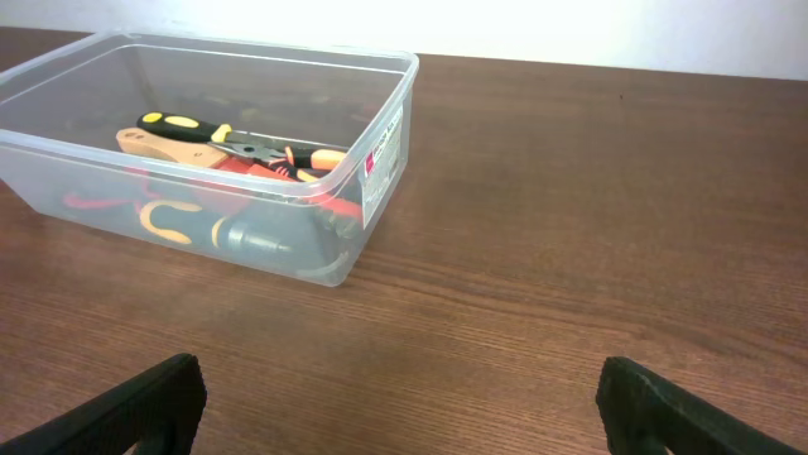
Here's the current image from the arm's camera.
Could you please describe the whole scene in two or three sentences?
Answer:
A clear plastic bin holding several tools, including pliers with black and yellow handles, sits on a brown wood-grain surface. The rest of the surface is bare, with a pale wall or background behind it. Two dark gripper fingers reach in from the bottom corners of the picture.
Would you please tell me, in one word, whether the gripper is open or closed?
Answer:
Open
How much further along its pointing direction must the tool tip go to reach the level of the container at <253, 76>?
Answer:
approx. 13.4 inches
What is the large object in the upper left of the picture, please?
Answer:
It is a clear plastic storage bin.
